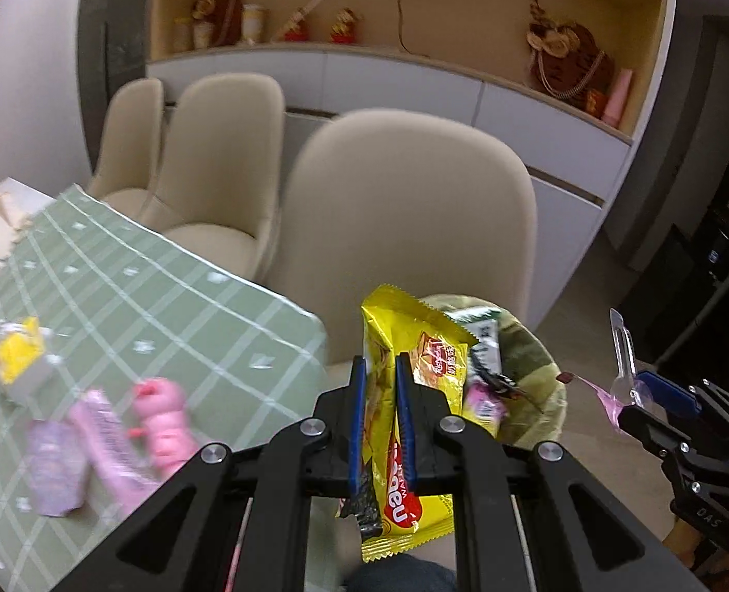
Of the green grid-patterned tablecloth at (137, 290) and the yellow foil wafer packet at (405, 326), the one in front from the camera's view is the yellow foil wafer packet.
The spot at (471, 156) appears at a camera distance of 408 millimetres.
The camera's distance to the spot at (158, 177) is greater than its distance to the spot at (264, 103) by 137 millimetres.
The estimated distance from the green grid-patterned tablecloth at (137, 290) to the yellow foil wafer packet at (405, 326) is 270 millimetres.
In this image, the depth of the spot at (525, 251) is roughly 456 millimetres.
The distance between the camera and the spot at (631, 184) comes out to 1743 millimetres.
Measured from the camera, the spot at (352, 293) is 477 millimetres away.
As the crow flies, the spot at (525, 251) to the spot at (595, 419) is 1143 millimetres.
